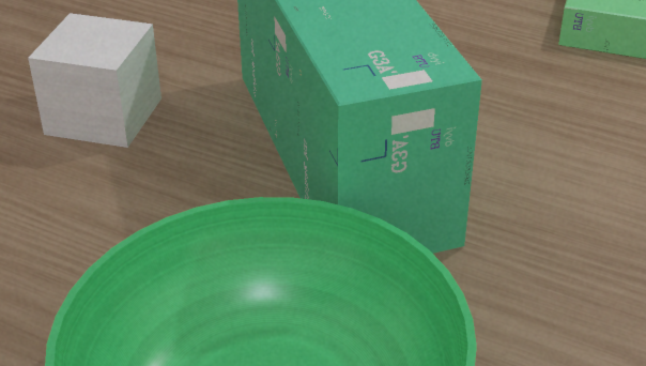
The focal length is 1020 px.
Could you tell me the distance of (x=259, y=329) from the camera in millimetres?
417

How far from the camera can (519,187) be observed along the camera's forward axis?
0.50 m

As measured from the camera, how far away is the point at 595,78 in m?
0.57

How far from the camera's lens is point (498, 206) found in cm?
48.5

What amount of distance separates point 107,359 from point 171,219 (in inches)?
2.38

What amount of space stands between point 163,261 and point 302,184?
0.09 metres

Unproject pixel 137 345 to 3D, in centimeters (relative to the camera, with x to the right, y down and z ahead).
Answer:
(-7.2, 6.3, 39.8)

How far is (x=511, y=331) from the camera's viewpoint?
42.2cm

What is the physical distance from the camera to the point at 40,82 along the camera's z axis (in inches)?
20.13

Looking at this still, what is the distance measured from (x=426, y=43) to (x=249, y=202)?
100 millimetres

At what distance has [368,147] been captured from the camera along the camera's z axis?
40.9 centimetres

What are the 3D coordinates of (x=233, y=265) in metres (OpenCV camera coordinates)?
(-0.037, 0.034, 0.424)

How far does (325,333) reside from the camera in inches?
16.33

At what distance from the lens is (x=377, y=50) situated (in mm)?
422

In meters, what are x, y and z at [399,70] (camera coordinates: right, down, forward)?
(0.031, -0.046, 0.411)
